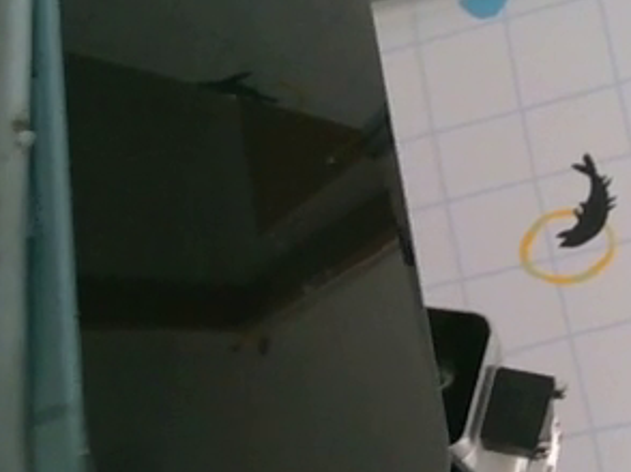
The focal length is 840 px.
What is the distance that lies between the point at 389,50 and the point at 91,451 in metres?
0.757

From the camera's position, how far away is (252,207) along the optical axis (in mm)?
122

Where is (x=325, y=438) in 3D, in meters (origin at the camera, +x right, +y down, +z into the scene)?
(0.001, 0.029, 0.119)

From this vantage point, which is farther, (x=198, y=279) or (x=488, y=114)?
(x=488, y=114)

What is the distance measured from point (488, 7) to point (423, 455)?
28.06 inches

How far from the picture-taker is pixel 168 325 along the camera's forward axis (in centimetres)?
10.1

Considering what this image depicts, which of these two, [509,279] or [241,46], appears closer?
[241,46]

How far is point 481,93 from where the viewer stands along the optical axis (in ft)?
2.515

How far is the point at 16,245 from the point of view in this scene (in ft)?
0.308

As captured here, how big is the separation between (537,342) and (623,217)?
129 millimetres

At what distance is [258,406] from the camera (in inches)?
4.32

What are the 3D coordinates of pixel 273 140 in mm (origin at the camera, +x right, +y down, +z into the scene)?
(-6, -14, 131)

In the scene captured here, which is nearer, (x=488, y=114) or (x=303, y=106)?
(x=303, y=106)

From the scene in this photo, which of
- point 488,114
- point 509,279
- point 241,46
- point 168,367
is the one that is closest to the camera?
point 168,367

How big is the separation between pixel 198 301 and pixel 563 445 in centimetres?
60.6

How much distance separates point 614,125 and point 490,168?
11.5 centimetres

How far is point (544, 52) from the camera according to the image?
2.486 feet

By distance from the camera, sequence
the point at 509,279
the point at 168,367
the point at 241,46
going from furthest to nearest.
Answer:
1. the point at 509,279
2. the point at 241,46
3. the point at 168,367

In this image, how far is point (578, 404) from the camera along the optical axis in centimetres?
65.6

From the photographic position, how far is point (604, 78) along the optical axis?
73.1 cm

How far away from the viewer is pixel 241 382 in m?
0.108

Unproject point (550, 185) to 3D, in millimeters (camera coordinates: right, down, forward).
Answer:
(205, -45, 719)

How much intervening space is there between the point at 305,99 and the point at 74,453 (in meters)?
0.074
